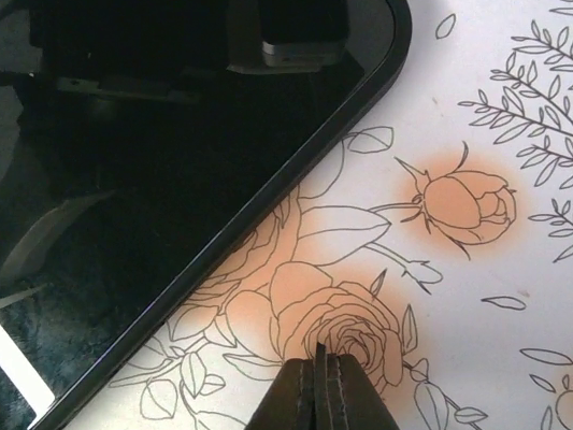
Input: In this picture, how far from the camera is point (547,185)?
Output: 9.3 cm.
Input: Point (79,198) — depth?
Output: 9.8 cm.
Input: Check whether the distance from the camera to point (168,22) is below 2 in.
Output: Nope.
